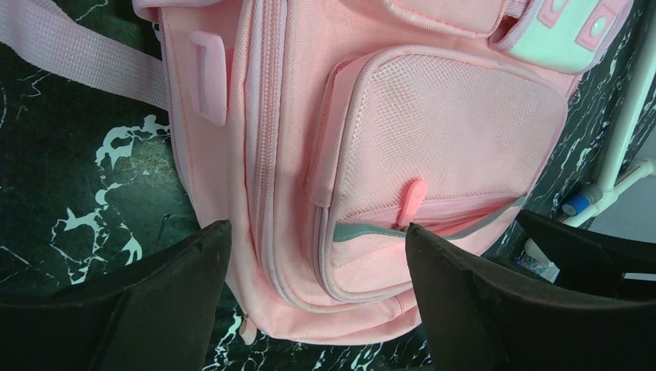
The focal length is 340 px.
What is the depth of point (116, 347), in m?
0.07
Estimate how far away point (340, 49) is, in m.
0.14
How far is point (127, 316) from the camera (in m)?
0.07
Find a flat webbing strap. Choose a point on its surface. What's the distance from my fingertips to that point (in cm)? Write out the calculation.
Where the fingertips would meet: at (316, 228), depth ≈ 14.9 cm
Flat webbing strap: at (78, 58), depth ≈ 16.5 cm
Ahead = object depth - fingertip depth = 16.5 - 14.9 = 1.6 cm
Right of the fingertips ≈ -12.0 cm
Down from the fingertips ≈ -8.3 cm
Distance = sqrt(ahead^2 + right^2 + down^2) = sqrt(1.6^2 + (-12.0)^2 + (-8.3)^2) = 14.7 cm
